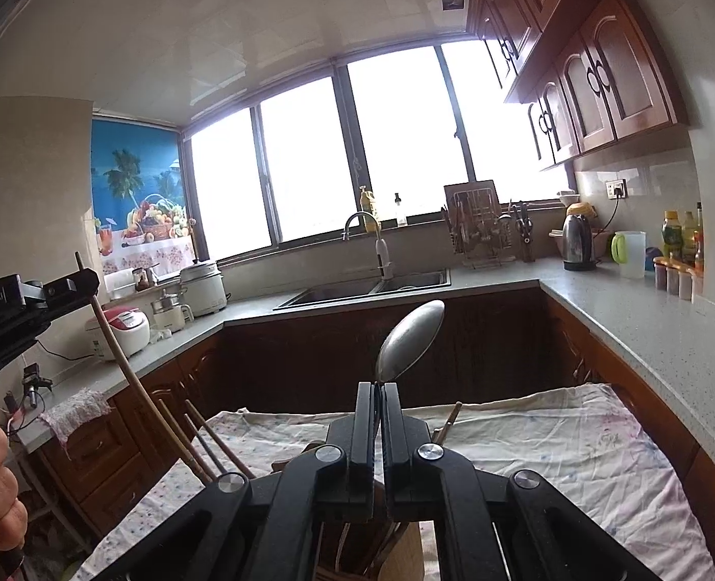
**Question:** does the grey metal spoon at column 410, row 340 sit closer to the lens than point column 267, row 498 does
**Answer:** Nope.

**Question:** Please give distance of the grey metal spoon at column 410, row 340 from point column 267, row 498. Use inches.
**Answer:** 3.7

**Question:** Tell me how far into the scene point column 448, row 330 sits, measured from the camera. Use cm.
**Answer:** 118.0

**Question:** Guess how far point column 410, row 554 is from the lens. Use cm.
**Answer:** 17.3

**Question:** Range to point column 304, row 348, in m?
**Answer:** 1.367

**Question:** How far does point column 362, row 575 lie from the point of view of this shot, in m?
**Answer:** 0.151

